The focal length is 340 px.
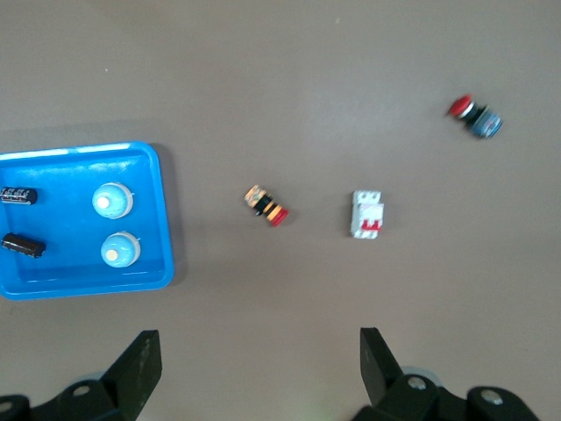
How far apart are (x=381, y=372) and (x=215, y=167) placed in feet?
1.735

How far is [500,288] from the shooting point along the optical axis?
2.053 ft

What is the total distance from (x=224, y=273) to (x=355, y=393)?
0.352 m

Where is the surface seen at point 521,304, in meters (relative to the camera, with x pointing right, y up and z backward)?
(0.449, -0.174, -0.630)

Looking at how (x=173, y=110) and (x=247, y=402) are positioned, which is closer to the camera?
(x=173, y=110)

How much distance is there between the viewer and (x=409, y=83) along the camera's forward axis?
0.576 meters

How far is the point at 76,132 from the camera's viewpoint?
1.961 feet

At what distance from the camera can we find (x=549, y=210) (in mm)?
602

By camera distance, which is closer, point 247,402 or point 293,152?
point 293,152

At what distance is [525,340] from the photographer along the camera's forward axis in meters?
0.641

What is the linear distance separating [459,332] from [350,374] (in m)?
0.224

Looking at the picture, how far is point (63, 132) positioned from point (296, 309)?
530mm

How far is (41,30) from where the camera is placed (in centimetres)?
57.3

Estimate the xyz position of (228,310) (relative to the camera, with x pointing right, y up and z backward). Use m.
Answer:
(-0.103, -0.186, -0.643)

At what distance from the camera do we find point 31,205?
61.7cm

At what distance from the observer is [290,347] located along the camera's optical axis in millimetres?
653

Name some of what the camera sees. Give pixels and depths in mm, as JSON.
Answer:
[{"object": "tray", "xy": [162, 220], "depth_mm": 587}]

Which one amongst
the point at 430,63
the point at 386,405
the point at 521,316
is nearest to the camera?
the point at 386,405
